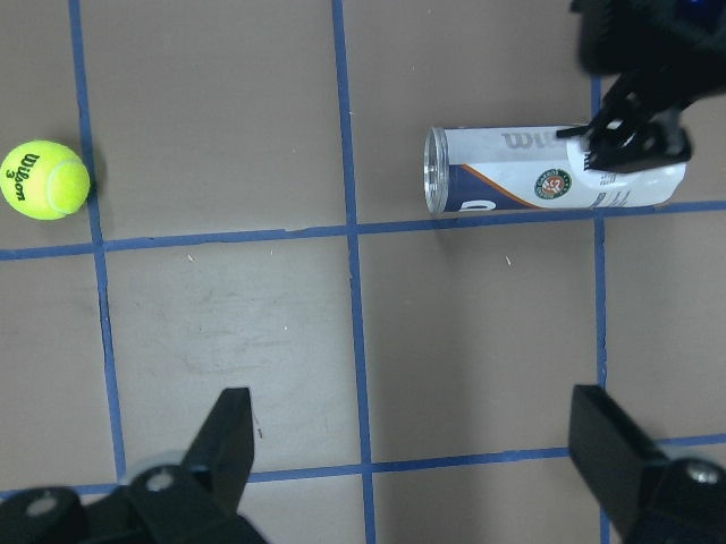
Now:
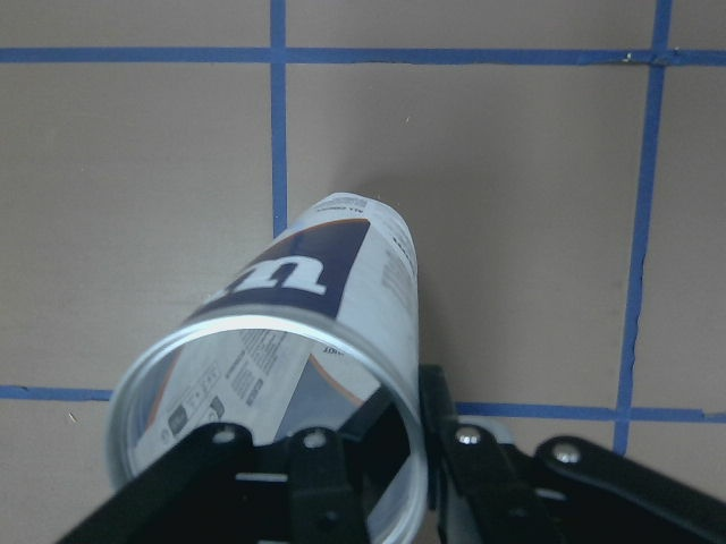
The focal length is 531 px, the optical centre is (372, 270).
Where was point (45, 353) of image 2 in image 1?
[167, 208]
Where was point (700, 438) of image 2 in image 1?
[654, 225]
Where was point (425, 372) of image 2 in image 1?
on the gripper
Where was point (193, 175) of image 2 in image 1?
[276, 61]
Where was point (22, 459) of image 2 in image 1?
[149, 298]
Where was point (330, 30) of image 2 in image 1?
out of view
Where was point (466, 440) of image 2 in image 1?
on the gripper
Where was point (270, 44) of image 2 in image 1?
out of view
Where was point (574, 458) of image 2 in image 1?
on the gripper
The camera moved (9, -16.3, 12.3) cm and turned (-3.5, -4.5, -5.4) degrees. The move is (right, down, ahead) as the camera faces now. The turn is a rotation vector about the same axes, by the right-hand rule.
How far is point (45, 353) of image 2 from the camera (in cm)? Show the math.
Same point in image 1: (167, 208)
Lens distortion: small
With the camera's turn undone = (167, 208) rotated by (3.5, 4.5, 5.4) degrees = (220, 160)
Parallax in y = 160 - 353 = -193 px
Pixels from centre = 160 - 270 = -110 px
Depth = (focal length · move down - pixels from centre · move ahead) / parallax = (531 · (-16.3) - (-110) · 12.3) / (-193) = (-8655.3 - (-1353)) / (-193) = -7302.3 / (-193) = 37.8 cm
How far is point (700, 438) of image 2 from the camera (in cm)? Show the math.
Same point in image 1: (654, 225)
Lens distortion: small
With the camera's turn undone = (654, 225) rotated by (3.5, 4.5, 5.4) degrees = (716, 220)
Parallax in y = 220 - 438 = -218 px
Pixels from centre = 220 - 270 = -50 px
Depth = (focal length · move down - pixels from centre · move ahead) / parallax = (531 · (-16.3) - (-50) · 12.3) / (-218) = (-8655.3 - (-615)) / (-218) = -8040.3 / (-218) = 36.9 cm
